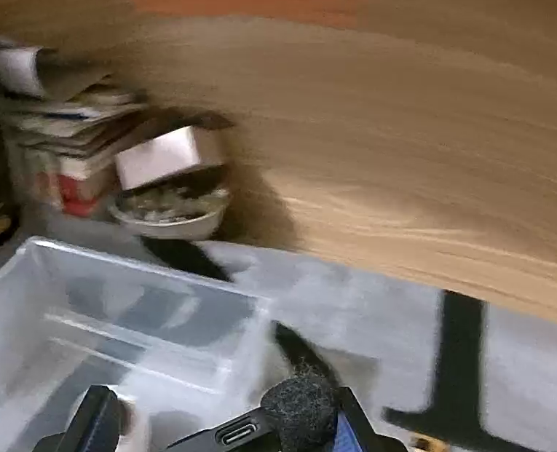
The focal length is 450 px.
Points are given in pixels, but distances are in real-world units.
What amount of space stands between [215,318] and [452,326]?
0.199m

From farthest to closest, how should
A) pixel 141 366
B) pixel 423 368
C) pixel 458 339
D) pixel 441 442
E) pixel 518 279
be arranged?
pixel 518 279, pixel 458 339, pixel 423 368, pixel 141 366, pixel 441 442

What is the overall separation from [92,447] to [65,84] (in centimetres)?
39.0

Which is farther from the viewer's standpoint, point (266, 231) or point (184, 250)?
point (266, 231)

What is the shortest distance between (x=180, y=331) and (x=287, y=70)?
24.2 centimetres

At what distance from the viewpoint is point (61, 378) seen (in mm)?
257

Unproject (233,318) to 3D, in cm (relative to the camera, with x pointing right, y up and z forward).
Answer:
(-2.5, -5.2, 24.8)

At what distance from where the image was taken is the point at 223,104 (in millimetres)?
410

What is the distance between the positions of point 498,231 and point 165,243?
301 millimetres

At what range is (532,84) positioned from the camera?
1.046 feet

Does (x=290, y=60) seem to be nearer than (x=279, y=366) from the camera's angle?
No

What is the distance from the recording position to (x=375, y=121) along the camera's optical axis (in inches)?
14.94

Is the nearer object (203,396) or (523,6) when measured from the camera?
(203,396)

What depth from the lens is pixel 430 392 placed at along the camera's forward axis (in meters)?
0.284

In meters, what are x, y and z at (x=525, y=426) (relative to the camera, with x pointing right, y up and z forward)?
(0.180, -0.132, 0.260)

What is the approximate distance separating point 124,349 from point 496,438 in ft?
0.864

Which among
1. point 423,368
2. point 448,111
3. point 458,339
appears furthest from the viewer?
point 448,111

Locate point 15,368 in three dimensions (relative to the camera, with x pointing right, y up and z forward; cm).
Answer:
(-17.3, -9.1, 25.0)

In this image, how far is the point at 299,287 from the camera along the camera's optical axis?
36.4 cm

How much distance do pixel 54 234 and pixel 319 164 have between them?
247mm

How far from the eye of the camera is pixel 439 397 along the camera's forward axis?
0.280 m

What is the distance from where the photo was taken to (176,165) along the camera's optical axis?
1.198 ft

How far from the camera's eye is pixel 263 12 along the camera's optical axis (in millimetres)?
359
